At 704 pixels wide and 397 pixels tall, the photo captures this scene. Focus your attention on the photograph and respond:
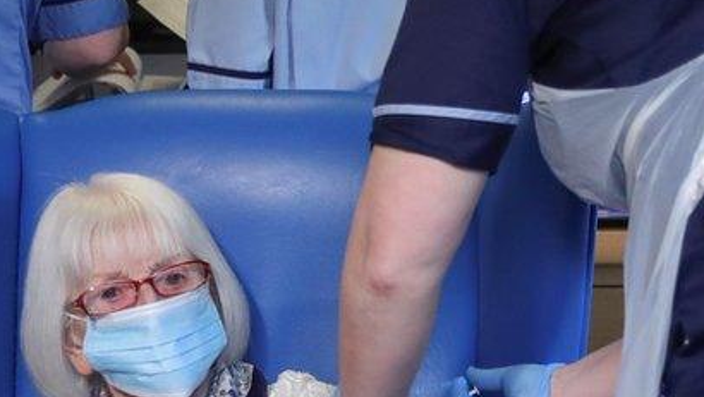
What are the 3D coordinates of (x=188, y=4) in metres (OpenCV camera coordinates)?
(-0.23, -0.27, 2.55)

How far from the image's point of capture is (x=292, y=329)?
5.68 ft

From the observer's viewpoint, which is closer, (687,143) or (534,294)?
(687,143)

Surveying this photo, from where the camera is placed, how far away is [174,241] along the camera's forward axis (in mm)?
1653

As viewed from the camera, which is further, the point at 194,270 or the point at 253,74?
the point at 253,74

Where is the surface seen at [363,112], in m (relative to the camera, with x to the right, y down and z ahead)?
(0.01, -0.08, 1.72)

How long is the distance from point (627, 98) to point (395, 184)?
0.18m

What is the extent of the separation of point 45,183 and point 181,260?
0.59ft

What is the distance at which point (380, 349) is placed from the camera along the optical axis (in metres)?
1.37

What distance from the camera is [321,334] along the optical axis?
5.65 feet

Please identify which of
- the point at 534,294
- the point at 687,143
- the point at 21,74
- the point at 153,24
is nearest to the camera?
the point at 687,143

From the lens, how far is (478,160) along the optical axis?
1.27 m

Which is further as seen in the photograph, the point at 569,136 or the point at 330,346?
the point at 330,346

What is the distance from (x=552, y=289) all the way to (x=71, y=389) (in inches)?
18.1

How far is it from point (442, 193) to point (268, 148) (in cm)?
47

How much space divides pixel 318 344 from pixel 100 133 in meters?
0.29

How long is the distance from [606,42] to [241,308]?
0.54m

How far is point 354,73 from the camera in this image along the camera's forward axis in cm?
222

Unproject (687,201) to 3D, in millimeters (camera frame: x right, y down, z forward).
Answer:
(234, 2, 1241)

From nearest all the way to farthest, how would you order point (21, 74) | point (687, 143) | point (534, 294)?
1. point (687, 143)
2. point (534, 294)
3. point (21, 74)

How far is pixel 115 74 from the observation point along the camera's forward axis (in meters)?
2.64

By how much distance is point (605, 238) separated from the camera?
240cm

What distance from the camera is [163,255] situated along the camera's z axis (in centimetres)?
165
